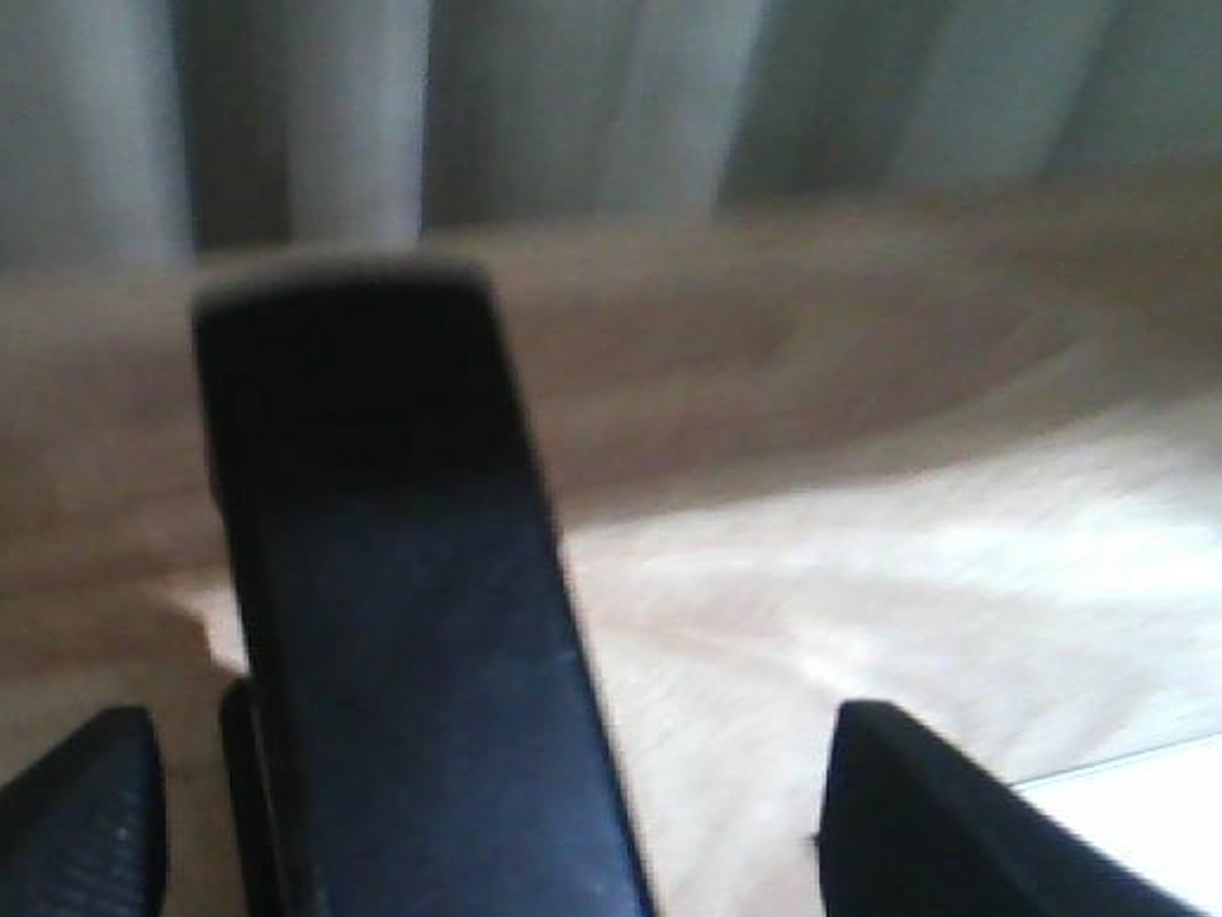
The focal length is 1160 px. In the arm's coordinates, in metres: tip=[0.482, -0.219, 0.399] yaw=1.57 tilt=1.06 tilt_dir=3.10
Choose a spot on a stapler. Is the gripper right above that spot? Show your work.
Stapler: pixel (396, 688)
Going straight down, the gripper lands at: (495, 809)
Error right in the picture ~ -0.011 m
Error up in the picture ~ 0.012 m
Picture right, in the arm's axes = (cos(yaw), sin(yaw)) = (cos(1.57), sin(1.57)) = (0.001, 1.000)
Picture up, in the arm's axes = (-sin(yaw), cos(yaw)) = (-1.000, 0.001)
Move = error right * picture right + error up * picture up = -0.011 * (0.001, 1.000) + 0.012 * (-1.000, 0.001) = (-0.012, -0.011) m
Target = tip + move = (0.482, -0.219) + (-0.012, -0.011) = (0.470, -0.230) m
Distance to move = sqrt((-0.012)**2 + (-0.011)**2) = 0.016 m
Lined up (within 0.02 m)? 0.016 < 0.02, so yes
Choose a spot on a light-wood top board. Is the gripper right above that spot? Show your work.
Light-wood top board: pixel (834, 569)
Going straight down, the gripper lands at: (495, 809)
Error right in the picture ~ 0.075 m
Error up in the picture ~ 0.083 m
Picture right, in the arm's axes = (cos(yaw), sin(yaw)) = (cos(1.57), sin(1.57)) = (0.001, 1.000)
Picture up, in the arm's axes = (-sin(yaw), cos(yaw)) = (-1.000, 0.001)
Move = error right * picture right + error up * picture up = 0.075 * (0.001, 1.000) + 0.083 * (-1.000, 0.001) = (-0.083, 0.075) m
Target = tip + move = (0.482, -0.219) + (-0.083, 0.075) = (0.399, -0.144) m
Distance to move = sqrt((-0.083)**2 + 0.075**2) = 0.112 m
Lined up (within 0.02 m)? 0.112 >= 0.02, so no
